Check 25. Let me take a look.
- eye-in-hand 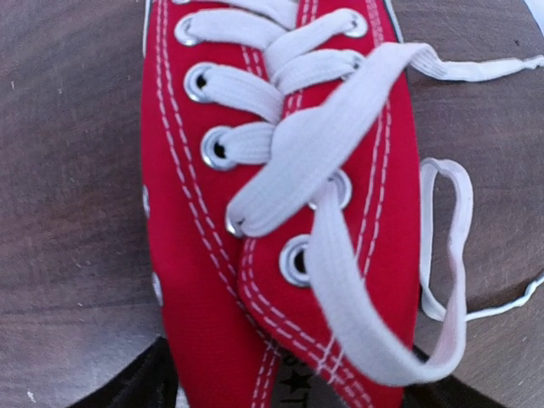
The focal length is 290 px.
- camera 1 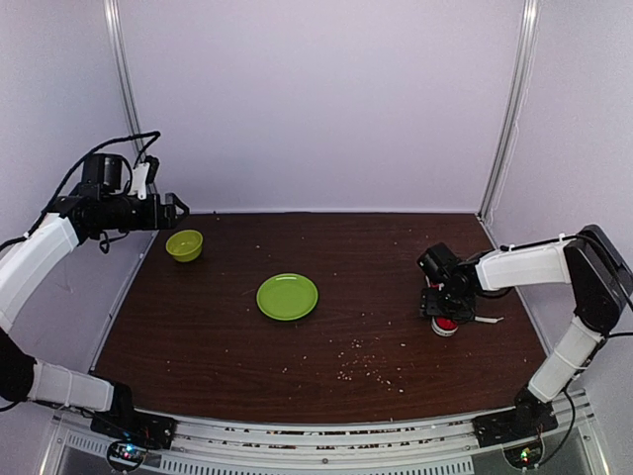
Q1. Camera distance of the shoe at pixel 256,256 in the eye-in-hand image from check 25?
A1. 2.0 in

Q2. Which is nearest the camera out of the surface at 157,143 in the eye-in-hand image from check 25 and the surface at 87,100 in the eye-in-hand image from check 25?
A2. the surface at 157,143 in the eye-in-hand image from check 25

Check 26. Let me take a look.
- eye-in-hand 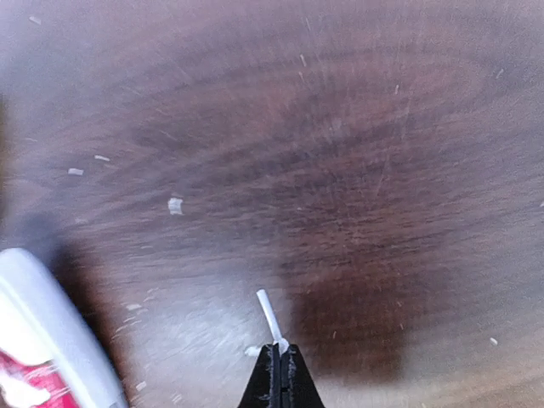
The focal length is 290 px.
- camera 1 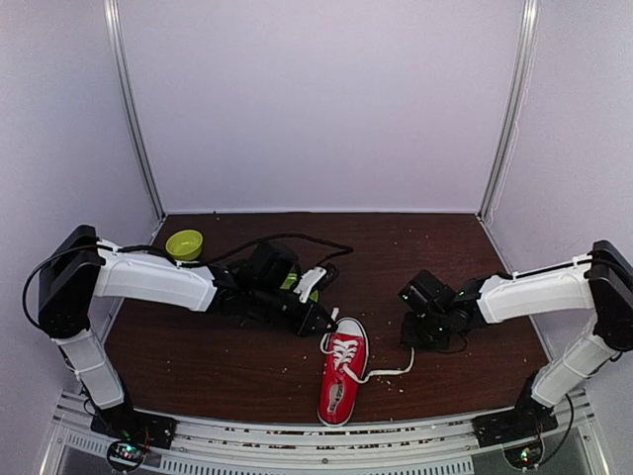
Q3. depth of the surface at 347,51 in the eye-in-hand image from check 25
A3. 2.4 in

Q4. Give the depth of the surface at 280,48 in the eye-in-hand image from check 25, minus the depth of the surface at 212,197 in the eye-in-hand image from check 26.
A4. -1.8 in

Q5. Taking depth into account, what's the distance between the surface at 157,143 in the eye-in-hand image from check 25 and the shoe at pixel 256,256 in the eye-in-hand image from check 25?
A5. 1.2 in

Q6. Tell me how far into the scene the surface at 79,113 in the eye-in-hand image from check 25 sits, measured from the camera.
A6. 3.8 in

